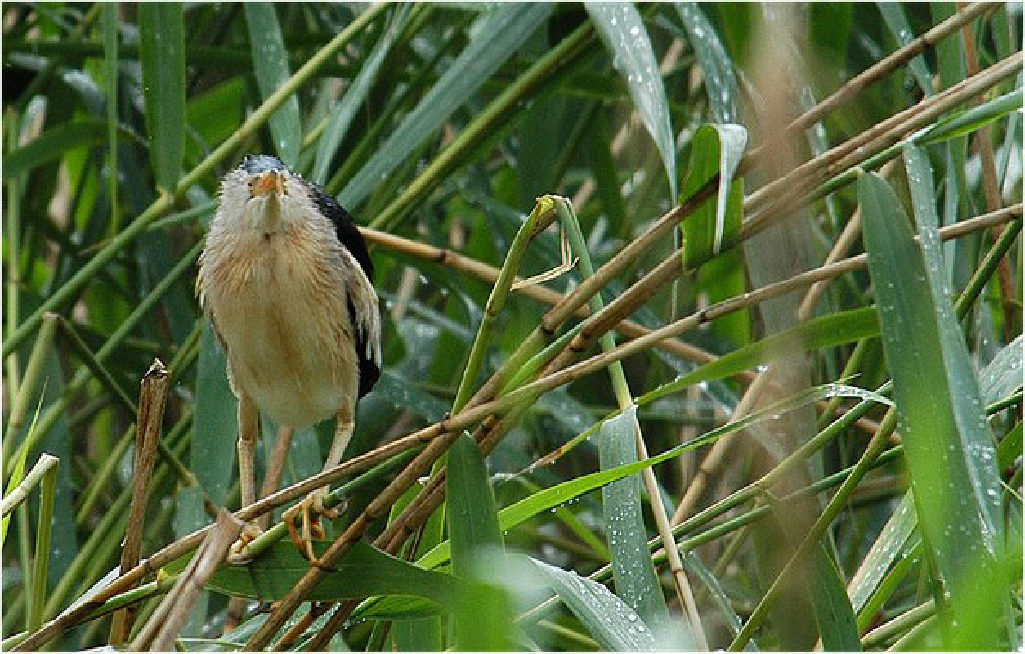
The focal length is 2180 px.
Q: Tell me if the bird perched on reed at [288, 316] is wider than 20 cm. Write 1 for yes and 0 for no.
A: 0
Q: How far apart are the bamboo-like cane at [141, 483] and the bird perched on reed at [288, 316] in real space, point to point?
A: 29.3 cm
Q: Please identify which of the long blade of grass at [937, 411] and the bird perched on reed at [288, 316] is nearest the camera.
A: The long blade of grass
